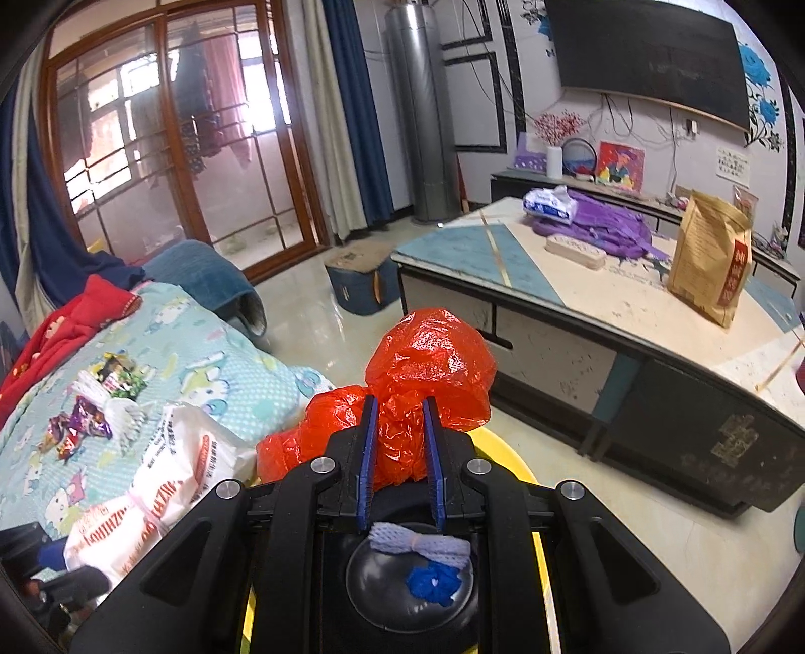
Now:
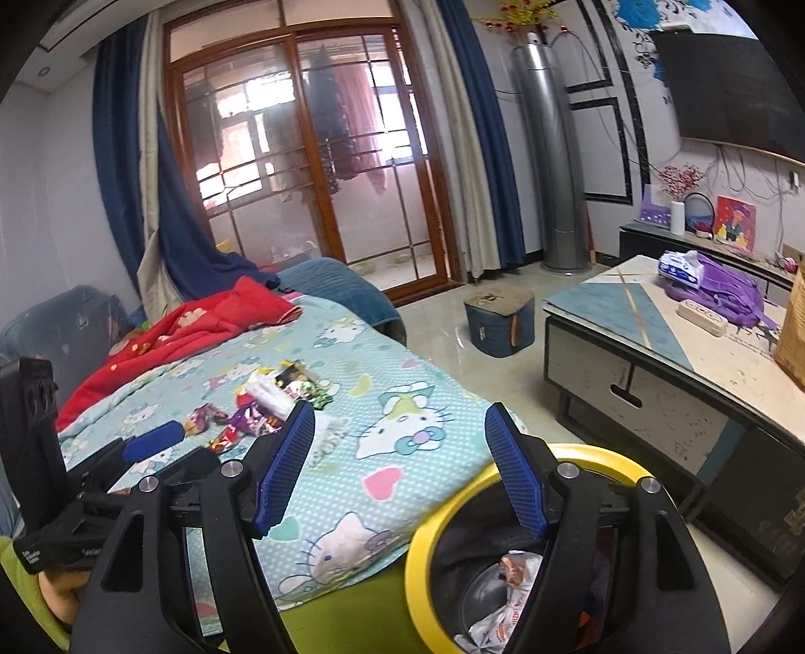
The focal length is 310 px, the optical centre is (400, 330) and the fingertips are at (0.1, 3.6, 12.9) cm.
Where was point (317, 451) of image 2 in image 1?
[122, 439]
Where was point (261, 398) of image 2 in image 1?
[84, 395]
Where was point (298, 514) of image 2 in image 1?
[107, 506]
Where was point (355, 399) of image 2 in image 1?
[164, 381]
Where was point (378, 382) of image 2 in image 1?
[182, 360]
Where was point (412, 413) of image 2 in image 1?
[201, 388]
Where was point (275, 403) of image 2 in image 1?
[95, 398]
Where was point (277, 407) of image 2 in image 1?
[96, 401]
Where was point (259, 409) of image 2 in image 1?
[86, 407]
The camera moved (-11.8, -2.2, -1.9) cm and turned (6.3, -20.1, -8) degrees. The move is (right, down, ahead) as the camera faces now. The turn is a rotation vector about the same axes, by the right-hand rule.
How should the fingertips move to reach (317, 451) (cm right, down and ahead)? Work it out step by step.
Same point in image 1: (122, 439)
Lens distortion: too large to triangulate
Estimated depth ≈ 29.7 cm
Right of the camera ≈ -8.6 cm
Down from the camera ≈ 12.5 cm
From the fingertips = (right, down, depth) − fingertips = (-8.6, 12.5, 29.7) − (0.1, 3.6, 12.9) = (-8.7, 8.9, 16.8) cm
If I closed now, would that point be between the fingertips? no
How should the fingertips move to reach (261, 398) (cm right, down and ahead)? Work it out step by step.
Same point in image 1: (84, 395)
Lens distortion: too large to triangulate
Estimated depth ≈ 33.0 cm
Right of the camera ≈ -16.2 cm
Down from the camera ≈ 7.9 cm
From the fingertips = (right, down, depth) − fingertips = (-16.2, 7.9, 33.0) − (0.1, 3.6, 12.9) = (-16.3, 4.3, 20.1) cm
If I closed now, would that point be between the fingertips? no
